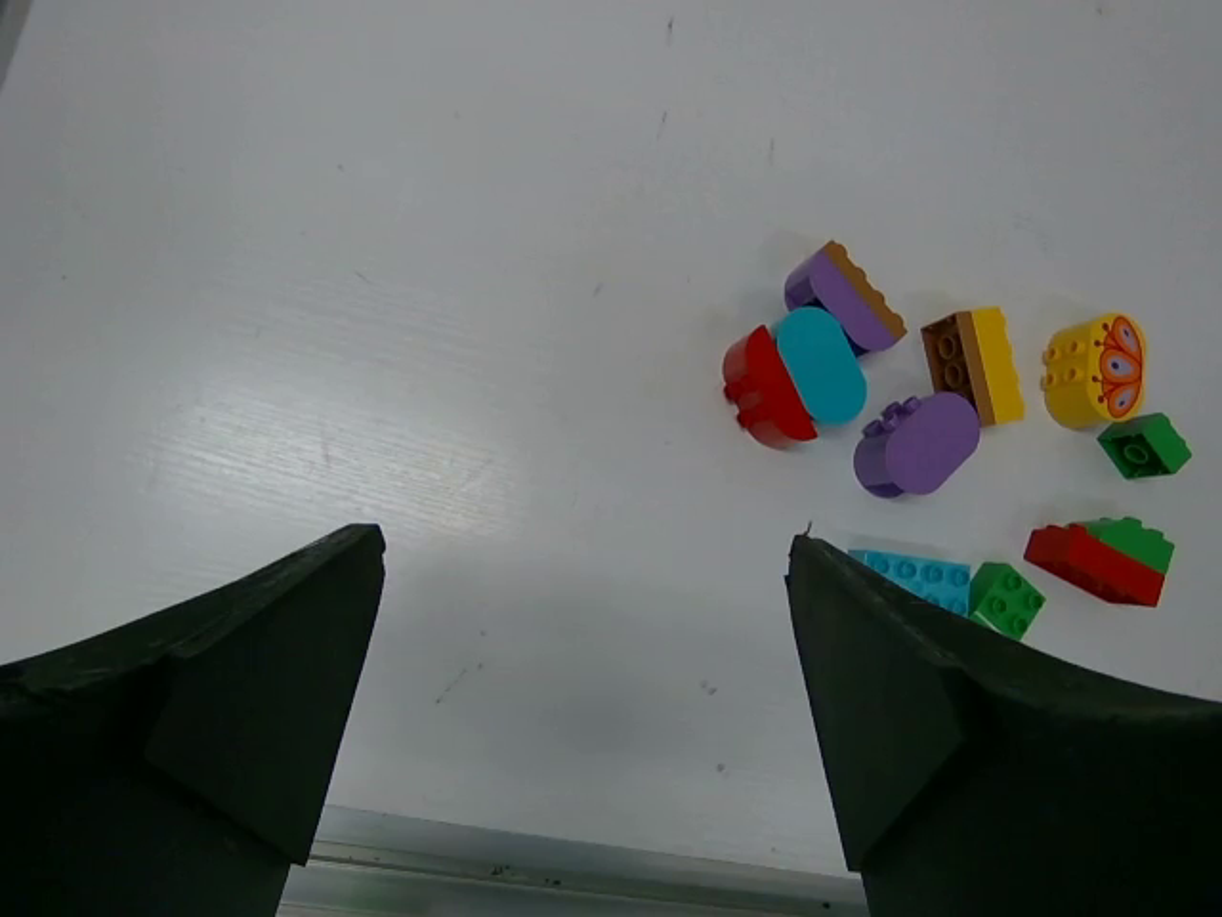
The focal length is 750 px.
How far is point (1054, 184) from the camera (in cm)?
45.9
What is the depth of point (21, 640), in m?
0.319
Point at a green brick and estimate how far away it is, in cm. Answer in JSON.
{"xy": [1142, 447], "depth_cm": 42.3}
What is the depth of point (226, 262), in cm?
35.2
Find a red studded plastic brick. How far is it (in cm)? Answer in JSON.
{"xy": [1066, 553], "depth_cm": 40.1}
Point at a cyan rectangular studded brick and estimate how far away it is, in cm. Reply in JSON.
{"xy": [936, 581], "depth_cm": 39.2}
